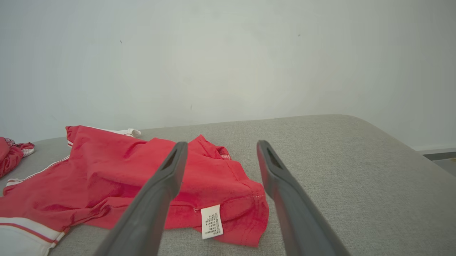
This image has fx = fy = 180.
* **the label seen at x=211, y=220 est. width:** 2.4 centimetres
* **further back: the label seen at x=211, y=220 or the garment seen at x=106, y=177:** The garment
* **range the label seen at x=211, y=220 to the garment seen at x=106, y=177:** 16.2 centimetres
